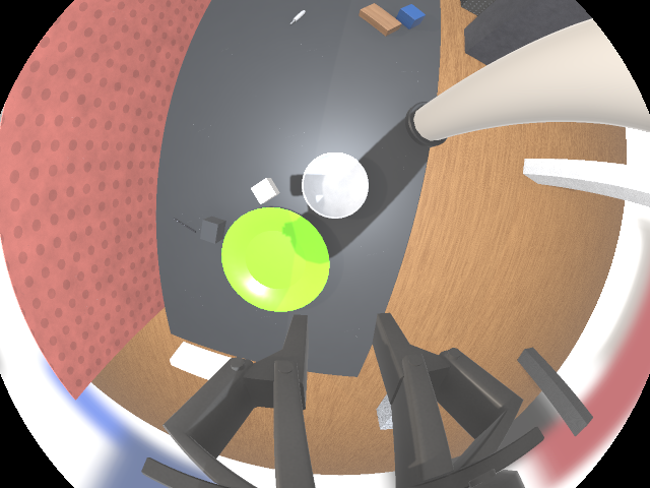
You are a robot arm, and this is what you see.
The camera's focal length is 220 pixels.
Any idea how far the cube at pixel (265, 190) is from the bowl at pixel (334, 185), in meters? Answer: 0.122 m
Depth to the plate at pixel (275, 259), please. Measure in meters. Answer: 0.423 m
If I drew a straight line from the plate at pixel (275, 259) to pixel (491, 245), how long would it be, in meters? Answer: 1.310 m
